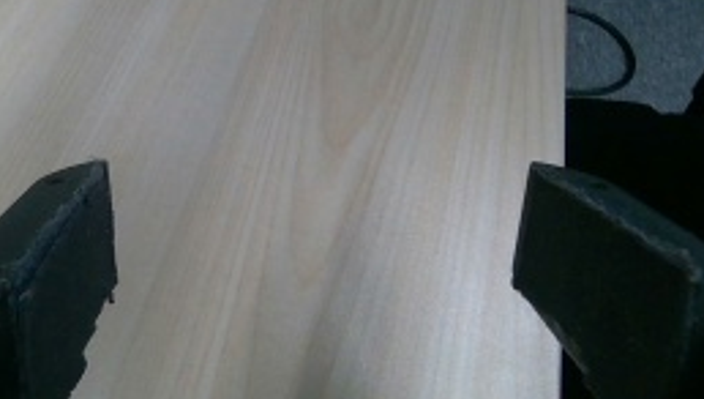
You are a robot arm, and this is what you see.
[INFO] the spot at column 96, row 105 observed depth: 7.0 in.
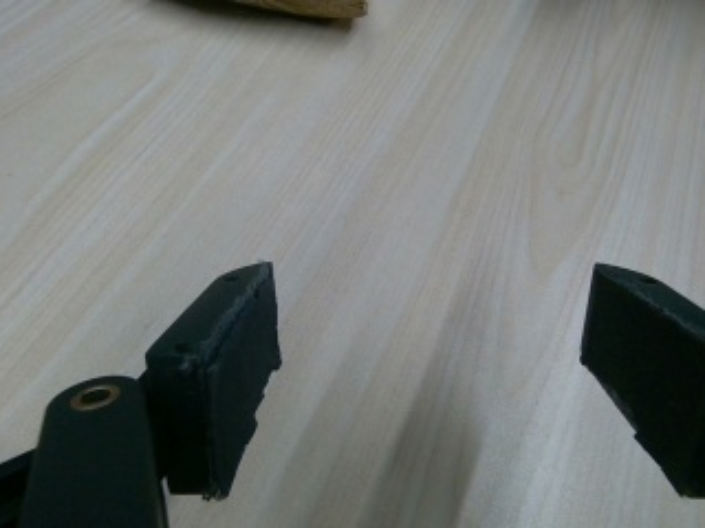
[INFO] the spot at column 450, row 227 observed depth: 6.5 in.
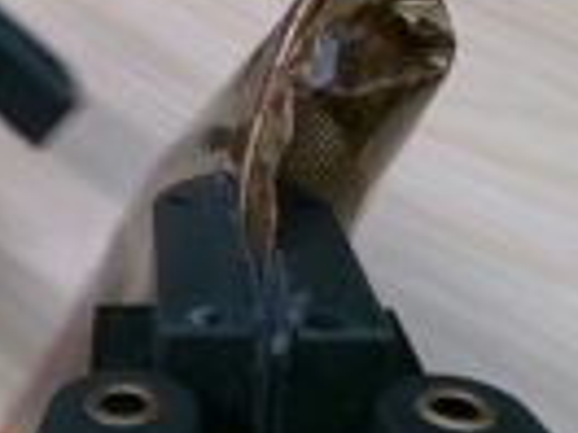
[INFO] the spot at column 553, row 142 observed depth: 11.7 in.
